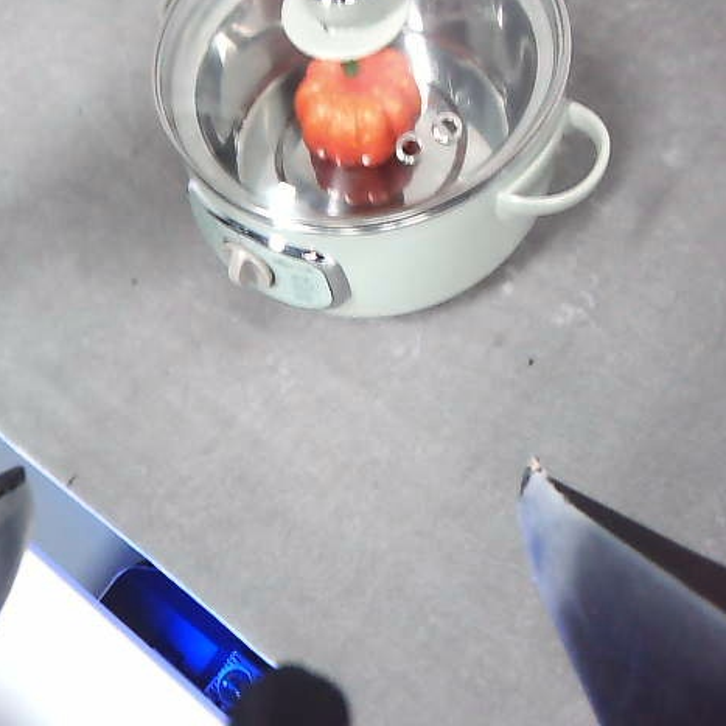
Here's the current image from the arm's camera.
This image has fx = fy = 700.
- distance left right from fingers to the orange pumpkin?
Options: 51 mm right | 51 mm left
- 51 mm right
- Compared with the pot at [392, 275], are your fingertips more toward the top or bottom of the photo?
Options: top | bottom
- bottom
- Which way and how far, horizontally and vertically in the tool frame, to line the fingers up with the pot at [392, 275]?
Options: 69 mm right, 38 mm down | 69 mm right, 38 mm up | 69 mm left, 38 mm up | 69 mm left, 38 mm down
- 69 mm right, 38 mm down
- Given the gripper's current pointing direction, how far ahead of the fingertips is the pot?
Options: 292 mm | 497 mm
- 292 mm
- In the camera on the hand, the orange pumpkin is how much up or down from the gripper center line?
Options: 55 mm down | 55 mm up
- 55 mm up
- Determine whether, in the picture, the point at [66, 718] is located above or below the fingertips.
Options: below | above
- below
